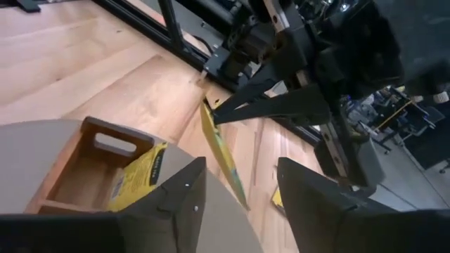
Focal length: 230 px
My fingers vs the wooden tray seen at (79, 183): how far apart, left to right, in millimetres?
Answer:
left: 154
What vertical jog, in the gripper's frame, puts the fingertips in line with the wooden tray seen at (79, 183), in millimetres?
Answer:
down: 75
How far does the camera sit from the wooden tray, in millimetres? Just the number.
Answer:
225
